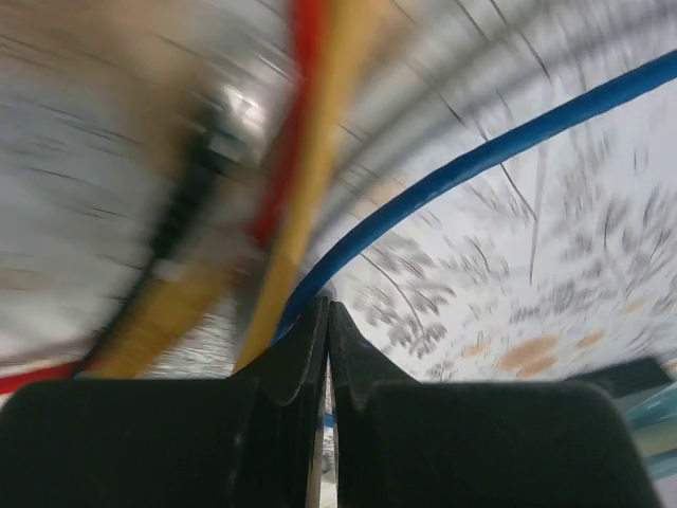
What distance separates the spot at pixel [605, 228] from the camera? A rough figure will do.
Approximately 16cm.

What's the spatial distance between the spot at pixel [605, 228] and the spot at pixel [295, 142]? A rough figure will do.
Approximately 14cm.

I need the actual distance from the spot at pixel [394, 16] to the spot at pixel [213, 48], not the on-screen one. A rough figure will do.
Approximately 3cm.

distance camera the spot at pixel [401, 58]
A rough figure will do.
Approximately 9cm.

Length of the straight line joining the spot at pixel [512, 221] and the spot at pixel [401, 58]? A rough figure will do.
Approximately 8cm.

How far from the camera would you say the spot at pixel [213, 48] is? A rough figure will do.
Approximately 7cm.

